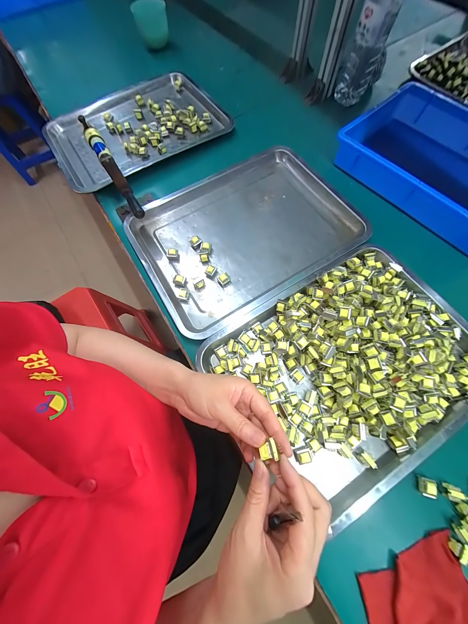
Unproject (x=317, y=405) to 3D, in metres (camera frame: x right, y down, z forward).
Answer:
(0.120, 0.135, 0.308)

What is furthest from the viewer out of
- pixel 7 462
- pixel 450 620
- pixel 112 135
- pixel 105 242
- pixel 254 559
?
pixel 105 242

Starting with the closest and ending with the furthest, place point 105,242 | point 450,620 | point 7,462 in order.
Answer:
point 7,462, point 450,620, point 105,242

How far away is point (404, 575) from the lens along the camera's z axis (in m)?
0.250

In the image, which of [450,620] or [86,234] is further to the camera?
[86,234]

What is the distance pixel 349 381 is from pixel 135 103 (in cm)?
78.1

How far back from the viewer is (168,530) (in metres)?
0.194

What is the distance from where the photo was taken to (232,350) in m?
0.336

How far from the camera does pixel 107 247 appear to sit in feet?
5.373

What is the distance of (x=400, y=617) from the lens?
0.237m

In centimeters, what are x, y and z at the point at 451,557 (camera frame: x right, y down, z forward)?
(25.8, 29.2, 25.6)

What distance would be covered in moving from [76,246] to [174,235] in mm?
1723

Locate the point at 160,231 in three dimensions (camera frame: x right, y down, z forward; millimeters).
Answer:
(-146, -159, 425)

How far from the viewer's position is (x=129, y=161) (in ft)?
1.605

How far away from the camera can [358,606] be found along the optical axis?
9.84 inches

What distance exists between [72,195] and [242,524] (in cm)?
196.5

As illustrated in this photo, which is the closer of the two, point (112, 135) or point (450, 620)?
point (450, 620)

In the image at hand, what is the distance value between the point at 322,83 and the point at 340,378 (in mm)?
666

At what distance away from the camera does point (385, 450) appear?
29.5 cm

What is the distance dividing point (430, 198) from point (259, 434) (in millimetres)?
475

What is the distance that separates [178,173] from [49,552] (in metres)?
0.589

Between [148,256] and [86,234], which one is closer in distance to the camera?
[148,256]

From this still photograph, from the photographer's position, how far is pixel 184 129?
1.680 ft
